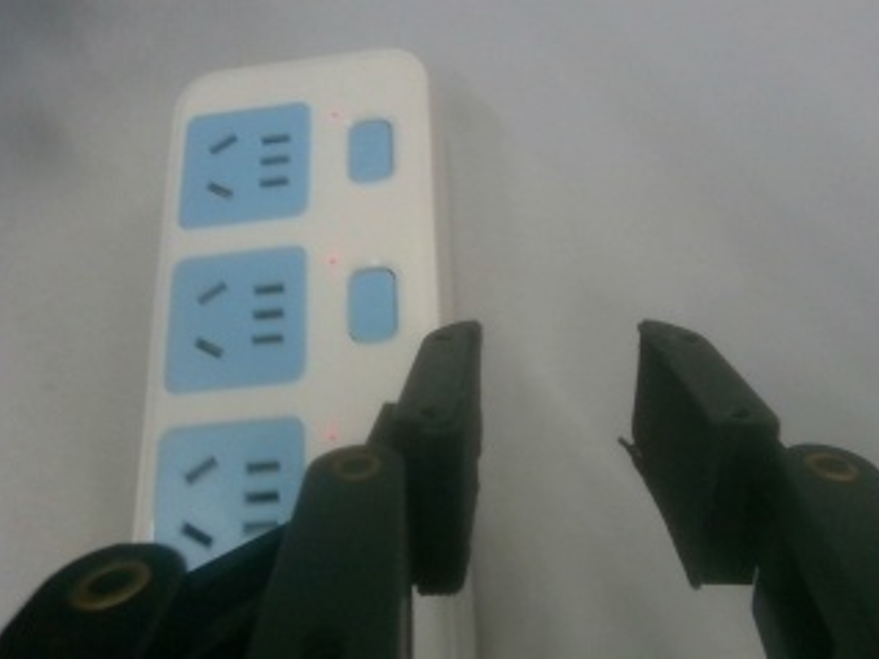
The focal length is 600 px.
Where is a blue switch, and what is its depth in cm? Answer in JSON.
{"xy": [372, 303], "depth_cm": 14.1}
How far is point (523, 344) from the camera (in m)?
0.166
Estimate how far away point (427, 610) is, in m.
0.121
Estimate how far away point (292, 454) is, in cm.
13.2
